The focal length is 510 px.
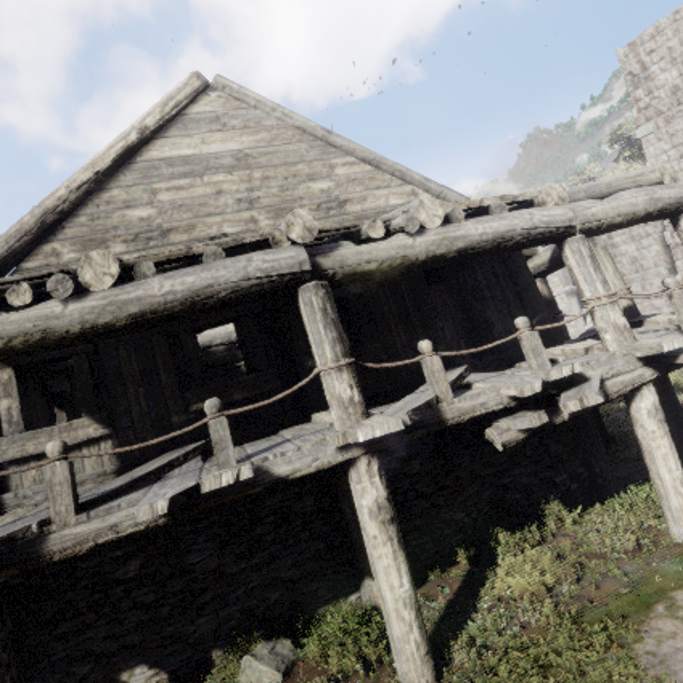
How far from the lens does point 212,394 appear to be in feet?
25.4

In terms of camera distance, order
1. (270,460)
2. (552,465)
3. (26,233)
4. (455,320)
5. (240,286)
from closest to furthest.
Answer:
(270,460), (240,286), (26,233), (552,465), (455,320)

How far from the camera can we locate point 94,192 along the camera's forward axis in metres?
8.36

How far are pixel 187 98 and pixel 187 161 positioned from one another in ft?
3.46

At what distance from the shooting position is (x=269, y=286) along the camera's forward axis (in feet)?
20.0

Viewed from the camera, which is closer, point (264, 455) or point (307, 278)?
point (264, 455)

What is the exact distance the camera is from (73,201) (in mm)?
8218

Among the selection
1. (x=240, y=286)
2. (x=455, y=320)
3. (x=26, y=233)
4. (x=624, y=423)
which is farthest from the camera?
(x=624, y=423)

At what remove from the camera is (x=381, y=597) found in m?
5.69

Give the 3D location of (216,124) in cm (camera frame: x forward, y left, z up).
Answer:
(888, 209, 367)

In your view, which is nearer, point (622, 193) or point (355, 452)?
point (355, 452)

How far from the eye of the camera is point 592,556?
284 inches

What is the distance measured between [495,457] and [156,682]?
19.3ft

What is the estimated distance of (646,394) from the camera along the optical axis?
695 cm

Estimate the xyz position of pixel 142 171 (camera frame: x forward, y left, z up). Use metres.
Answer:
(8.55, 3.17, 2.74)

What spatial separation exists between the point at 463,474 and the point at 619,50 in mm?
17485

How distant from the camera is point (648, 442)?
22.9 feet

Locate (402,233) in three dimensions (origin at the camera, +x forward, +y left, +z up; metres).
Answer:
(6.87, -0.84, 1.45)

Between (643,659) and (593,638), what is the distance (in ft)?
2.10

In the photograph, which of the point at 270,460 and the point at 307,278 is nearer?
the point at 270,460

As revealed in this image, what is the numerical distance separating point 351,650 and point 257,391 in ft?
12.0

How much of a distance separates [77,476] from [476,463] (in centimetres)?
603

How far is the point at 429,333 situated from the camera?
8955 mm
